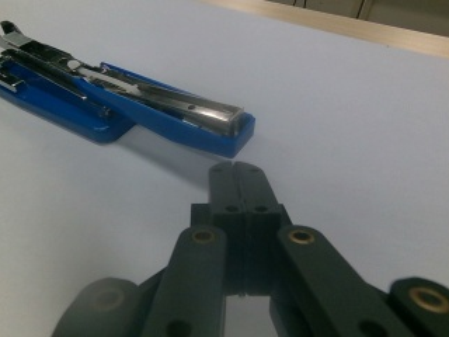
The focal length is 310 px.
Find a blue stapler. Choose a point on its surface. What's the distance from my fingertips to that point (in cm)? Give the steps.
Where the fingertips would meet: at (229, 185), depth ≈ 11.2 cm
Blue stapler: at (97, 100), depth ≈ 18.7 cm
Ahead = object depth - fingertip depth = 18.7 - 11.2 = 7.5 cm
Right of the fingertips ≈ -7.5 cm
Down from the fingertips ≈ -4.8 cm
Distance = sqrt(ahead^2 + right^2 + down^2) = sqrt(7.5^2 + (-7.5)^2 + (-4.8)^2) = 11.6 cm
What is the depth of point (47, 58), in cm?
20.6
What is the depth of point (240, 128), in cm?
14.7
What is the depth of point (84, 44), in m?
0.284
